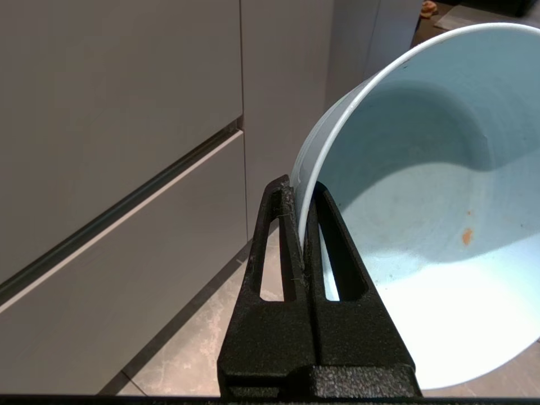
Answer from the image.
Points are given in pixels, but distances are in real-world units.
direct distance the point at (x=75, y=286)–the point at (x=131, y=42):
29.5 cm
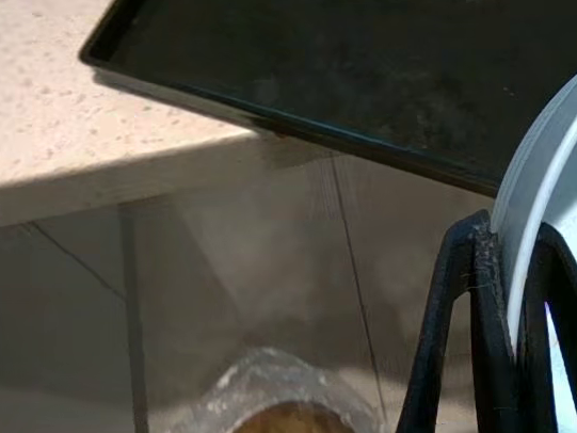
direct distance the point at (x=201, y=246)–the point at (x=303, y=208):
18.2 cm
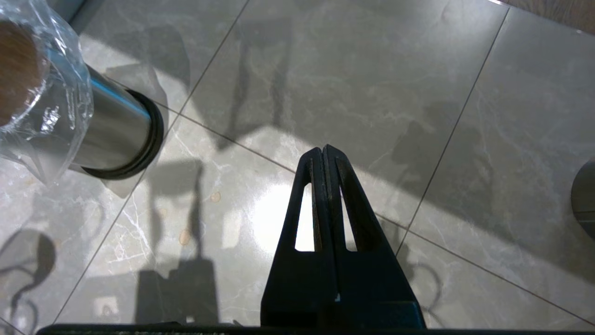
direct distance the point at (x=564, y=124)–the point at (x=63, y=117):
95.3 cm
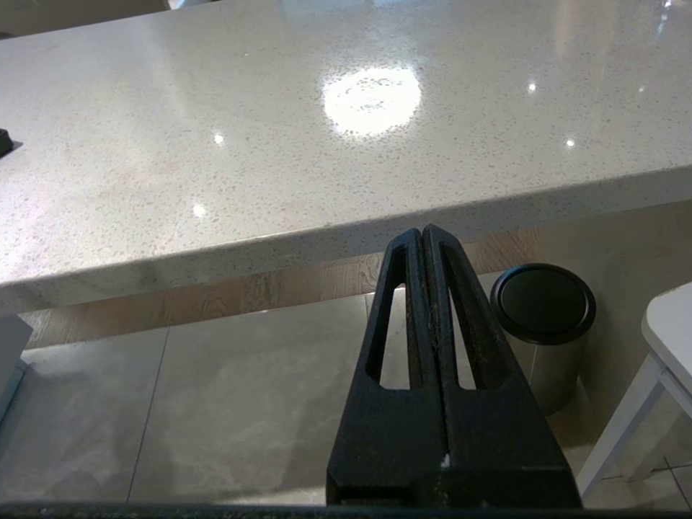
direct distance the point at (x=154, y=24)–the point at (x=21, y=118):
27.4 cm
